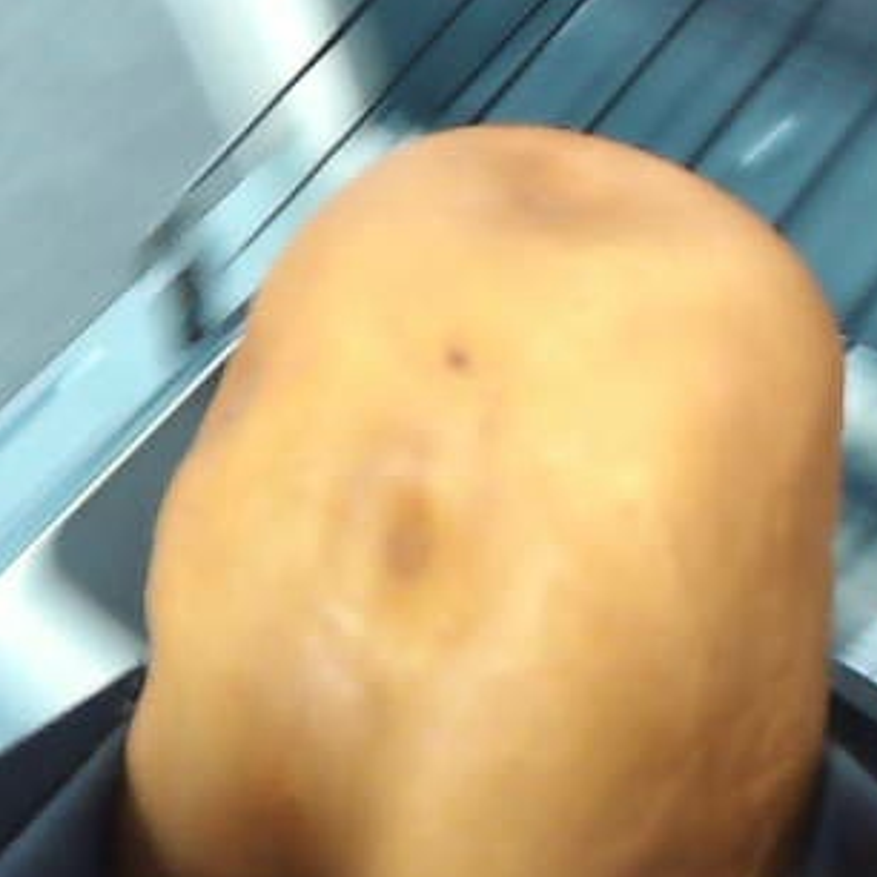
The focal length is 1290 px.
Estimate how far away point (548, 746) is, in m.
0.082
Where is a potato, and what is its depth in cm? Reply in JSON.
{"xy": [477, 732], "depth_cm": 8.1}
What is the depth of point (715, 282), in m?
0.095
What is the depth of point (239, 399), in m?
0.098
